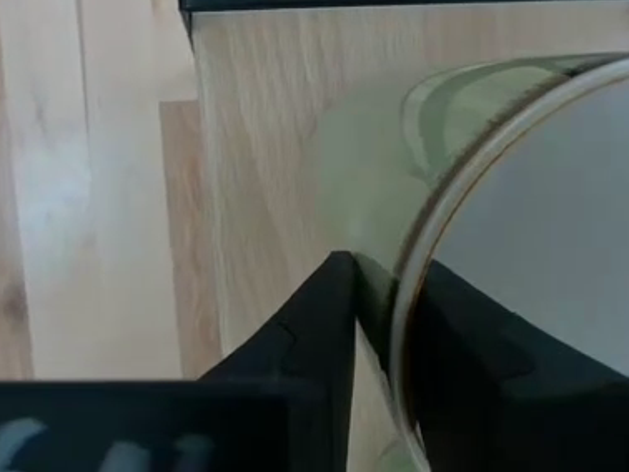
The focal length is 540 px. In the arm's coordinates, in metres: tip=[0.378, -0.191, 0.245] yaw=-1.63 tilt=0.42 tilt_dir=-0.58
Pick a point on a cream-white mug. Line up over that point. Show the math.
Cream-white mug: pixel (618, 208)
Going straight down, the gripper lands at: (295, 234)
Gap right in the image: about 0.060 m
Gap up in the image: about 0.012 m
Image right, in the arm's axes = (cos(yaw), sin(yaw)) = (cos(-1.63), sin(-1.63)) = (-0.059, -0.998)
Image up, in the arm's axes = (-sin(yaw), cos(yaw)) = (0.998, -0.059)
Move = gap right * image right + gap up * image up = 0.060 * (-0.059, -0.998) + 0.012 * (0.998, -0.059) = (0.008, -0.061) m
Goal = tip + move = (0.378, -0.191) + (0.008, -0.061) = (0.386, -0.252) m
Distance to move = sqrt(0.008^2 + (-0.061)^2) = 0.062 m
Lined up already (within 0.02 m)? 0.062 >= 0.02, so no
